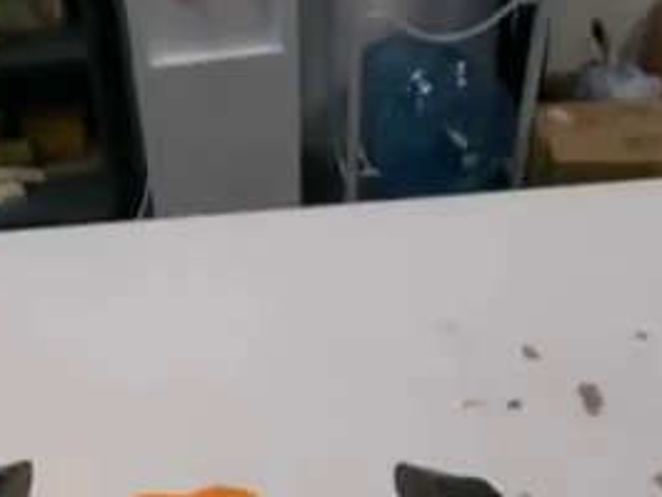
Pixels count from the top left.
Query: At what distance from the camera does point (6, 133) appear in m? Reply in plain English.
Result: Close to 1.75 m.
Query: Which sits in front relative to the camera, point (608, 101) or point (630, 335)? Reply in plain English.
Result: Point (630, 335), it seems.
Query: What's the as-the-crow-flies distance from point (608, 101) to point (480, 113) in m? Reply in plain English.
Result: That's roughly 0.31 m.
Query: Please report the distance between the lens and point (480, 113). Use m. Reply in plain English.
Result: I'd say 1.59 m.
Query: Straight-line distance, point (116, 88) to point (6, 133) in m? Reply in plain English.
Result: ~0.35 m
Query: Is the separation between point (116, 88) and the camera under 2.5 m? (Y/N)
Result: Y.
